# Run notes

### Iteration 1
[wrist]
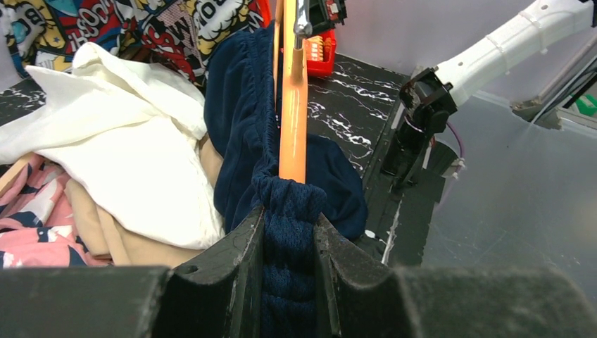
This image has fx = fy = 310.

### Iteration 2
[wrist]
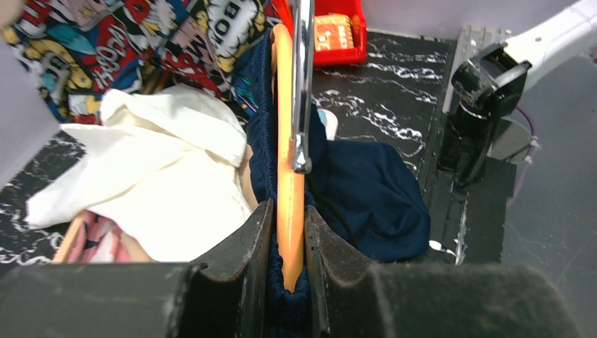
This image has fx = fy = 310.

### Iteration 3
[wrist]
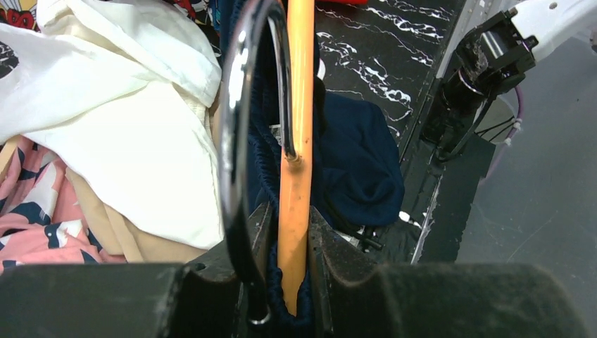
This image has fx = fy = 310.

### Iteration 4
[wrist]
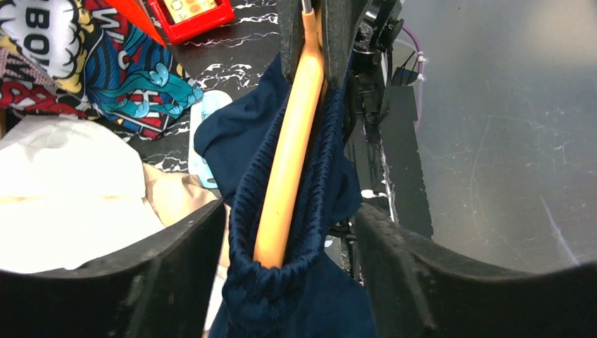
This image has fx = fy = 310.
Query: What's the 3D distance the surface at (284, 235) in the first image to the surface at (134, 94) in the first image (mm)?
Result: 472
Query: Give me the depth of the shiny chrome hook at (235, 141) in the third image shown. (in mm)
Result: 53
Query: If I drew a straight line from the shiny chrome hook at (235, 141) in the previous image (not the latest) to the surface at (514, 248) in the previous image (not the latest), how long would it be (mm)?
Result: 508
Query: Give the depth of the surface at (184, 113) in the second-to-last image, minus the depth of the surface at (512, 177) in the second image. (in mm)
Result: -74
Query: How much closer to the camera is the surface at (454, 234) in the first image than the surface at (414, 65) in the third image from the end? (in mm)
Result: 135
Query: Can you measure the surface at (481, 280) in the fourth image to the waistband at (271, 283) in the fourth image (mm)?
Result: 63
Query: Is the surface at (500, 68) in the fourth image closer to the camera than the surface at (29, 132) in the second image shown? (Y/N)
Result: Y
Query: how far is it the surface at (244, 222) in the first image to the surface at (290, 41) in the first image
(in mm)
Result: 88
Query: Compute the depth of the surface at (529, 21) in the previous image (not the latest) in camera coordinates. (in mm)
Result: 356
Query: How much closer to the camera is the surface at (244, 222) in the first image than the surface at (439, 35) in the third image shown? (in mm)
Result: 440
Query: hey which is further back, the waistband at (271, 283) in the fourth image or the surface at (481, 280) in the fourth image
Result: waistband at (271, 283) in the fourth image
